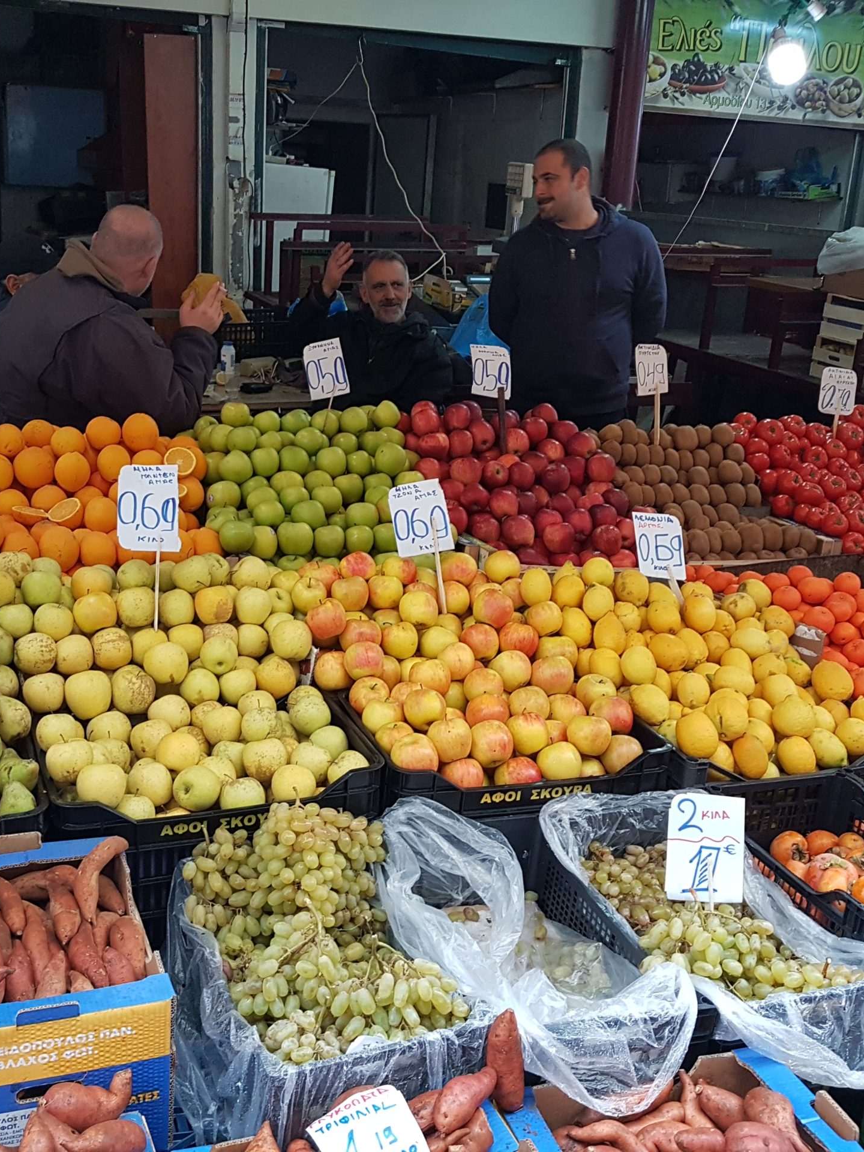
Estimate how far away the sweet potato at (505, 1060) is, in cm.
144.0
